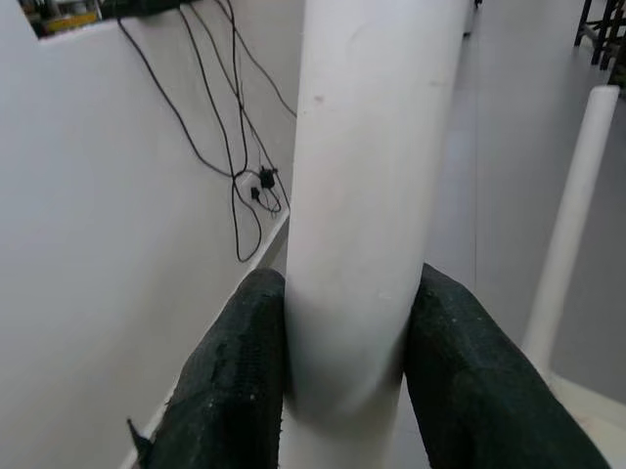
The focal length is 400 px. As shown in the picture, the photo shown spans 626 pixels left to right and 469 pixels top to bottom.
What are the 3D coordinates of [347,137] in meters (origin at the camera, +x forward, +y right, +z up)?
(0.067, 0.005, 0.016)

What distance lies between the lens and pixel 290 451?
0.09 m

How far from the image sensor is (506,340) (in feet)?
0.23

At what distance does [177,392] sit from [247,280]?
31mm

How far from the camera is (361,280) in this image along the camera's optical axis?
7.2 centimetres

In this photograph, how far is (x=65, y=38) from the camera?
658 mm

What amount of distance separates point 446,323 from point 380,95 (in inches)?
1.63

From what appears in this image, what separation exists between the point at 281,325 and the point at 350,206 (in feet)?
0.10

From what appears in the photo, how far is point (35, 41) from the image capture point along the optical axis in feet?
2.02

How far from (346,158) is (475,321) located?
3.7 centimetres

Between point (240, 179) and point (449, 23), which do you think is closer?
point (449, 23)

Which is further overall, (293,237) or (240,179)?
(240,179)

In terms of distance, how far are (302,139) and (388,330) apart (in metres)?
0.04

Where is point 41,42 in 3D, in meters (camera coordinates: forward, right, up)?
(0.626, -0.436, 0.303)

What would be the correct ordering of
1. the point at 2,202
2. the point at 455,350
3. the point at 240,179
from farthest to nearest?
the point at 240,179 > the point at 2,202 > the point at 455,350

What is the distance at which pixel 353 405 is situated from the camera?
0.08 m

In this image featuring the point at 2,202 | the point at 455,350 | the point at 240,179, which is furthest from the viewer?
the point at 240,179

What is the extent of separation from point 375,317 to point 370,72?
4.3 centimetres

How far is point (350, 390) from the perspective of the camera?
7.9 centimetres

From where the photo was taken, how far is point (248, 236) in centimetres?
118.4

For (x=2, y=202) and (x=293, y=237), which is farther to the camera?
(x=2, y=202)

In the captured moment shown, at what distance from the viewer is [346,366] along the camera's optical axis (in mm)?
78

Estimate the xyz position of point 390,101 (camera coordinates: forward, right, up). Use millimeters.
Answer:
(66, 12, 22)
